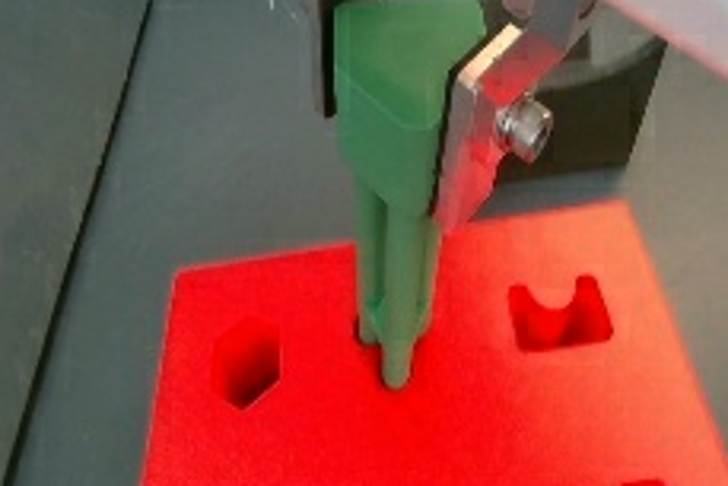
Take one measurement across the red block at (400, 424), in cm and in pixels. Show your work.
Physical size: about 23.1 cm
Opposite edges: (154, 424), (710, 424)
Size in the image = 710 - 154 = 556 px
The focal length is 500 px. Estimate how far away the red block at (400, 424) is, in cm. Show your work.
Distance = focal length * physical size / size in the image = 500 * 23.1 / 556 = 20.8 cm
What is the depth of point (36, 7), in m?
0.362
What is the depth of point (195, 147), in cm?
37.7
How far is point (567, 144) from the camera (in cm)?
31.2
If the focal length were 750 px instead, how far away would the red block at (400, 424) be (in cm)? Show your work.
Distance = focal length * physical size / size in the image = 750 * 23.1 / 556 = 31.2 cm
